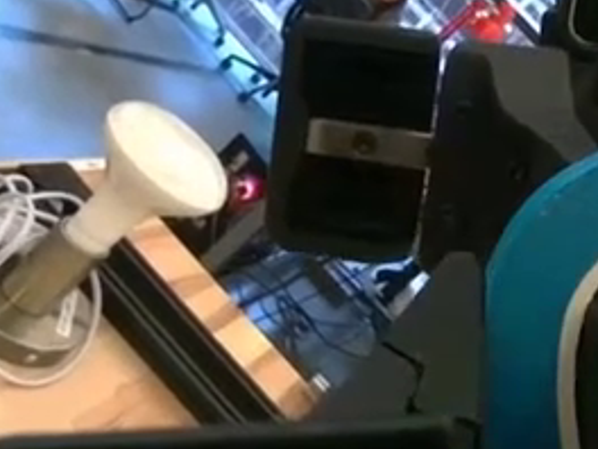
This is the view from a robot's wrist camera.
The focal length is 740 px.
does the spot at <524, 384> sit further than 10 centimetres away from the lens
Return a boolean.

False

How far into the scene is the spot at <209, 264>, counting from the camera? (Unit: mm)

Close to 2147 millimetres.

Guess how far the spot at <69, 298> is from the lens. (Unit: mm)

Around 600 millimetres.

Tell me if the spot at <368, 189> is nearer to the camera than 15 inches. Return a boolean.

True

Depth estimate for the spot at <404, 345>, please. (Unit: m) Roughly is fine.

Maybe 0.08 metres.

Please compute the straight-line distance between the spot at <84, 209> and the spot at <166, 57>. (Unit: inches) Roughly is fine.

About 156 inches, straight-line.

